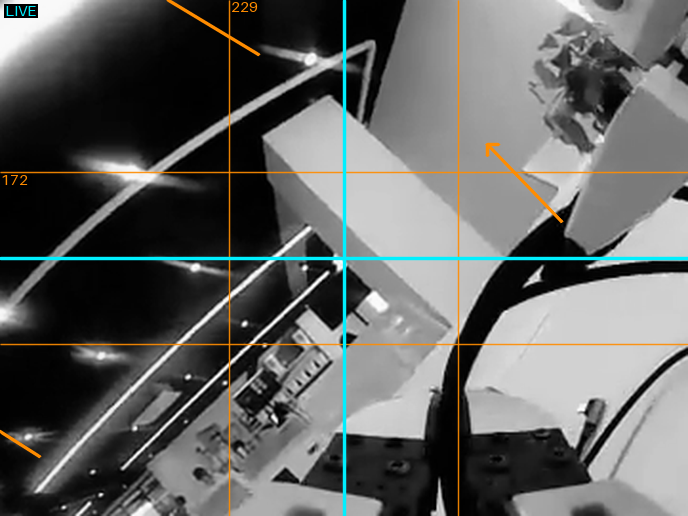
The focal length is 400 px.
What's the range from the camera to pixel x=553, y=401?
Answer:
0.3 metres
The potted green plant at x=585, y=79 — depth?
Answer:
0.7 metres
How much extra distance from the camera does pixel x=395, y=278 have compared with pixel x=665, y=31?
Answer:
2.7 metres
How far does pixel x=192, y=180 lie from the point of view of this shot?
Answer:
3.3 metres
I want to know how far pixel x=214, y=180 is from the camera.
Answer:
3.5 metres
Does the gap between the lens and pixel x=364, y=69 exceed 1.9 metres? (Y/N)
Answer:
Y
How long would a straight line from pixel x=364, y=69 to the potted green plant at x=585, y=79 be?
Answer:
3.2 metres
